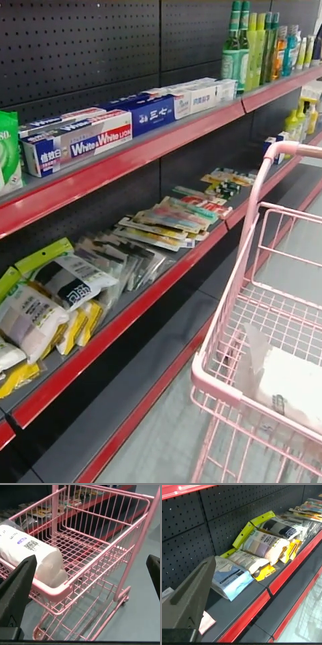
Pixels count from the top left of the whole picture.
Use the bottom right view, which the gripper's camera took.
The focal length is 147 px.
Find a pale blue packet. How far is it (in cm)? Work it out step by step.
Pixel: (230, 578)
Edge pixels: (217, 592), (237, 564)
Size in the image = √((237 − 217)² + (592 − 564)²) = 34 px
Real size ≈ 12.9 cm
Distance = focal length × real size / size in the image = 147 × 12.9 / 34 = 55.8 cm
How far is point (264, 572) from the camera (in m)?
0.586
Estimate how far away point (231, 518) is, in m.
0.669
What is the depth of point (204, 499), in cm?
54.3
